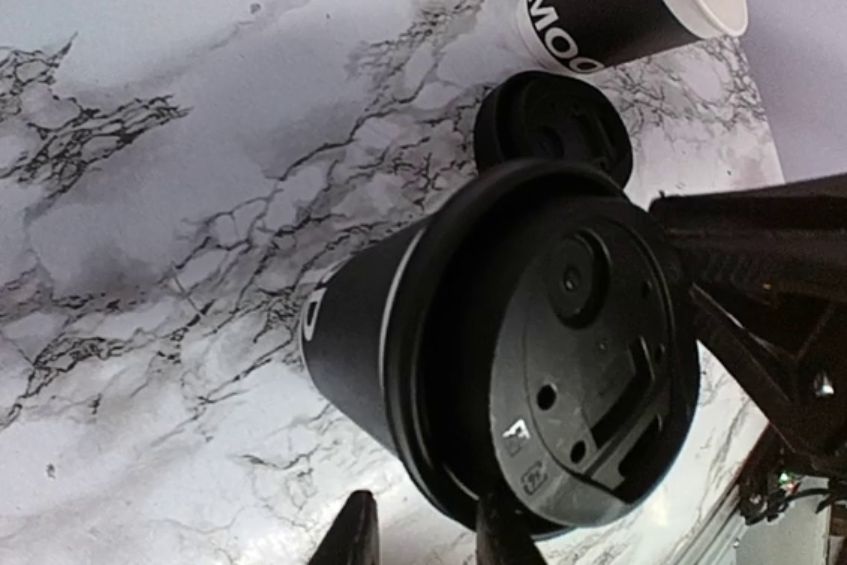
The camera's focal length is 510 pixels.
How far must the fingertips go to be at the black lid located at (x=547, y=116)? 19.3 cm
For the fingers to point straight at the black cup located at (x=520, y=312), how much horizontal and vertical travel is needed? 1.7 cm to the right, 3.9 cm up
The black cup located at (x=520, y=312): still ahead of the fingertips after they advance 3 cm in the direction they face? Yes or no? no
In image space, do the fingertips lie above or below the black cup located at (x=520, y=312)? below
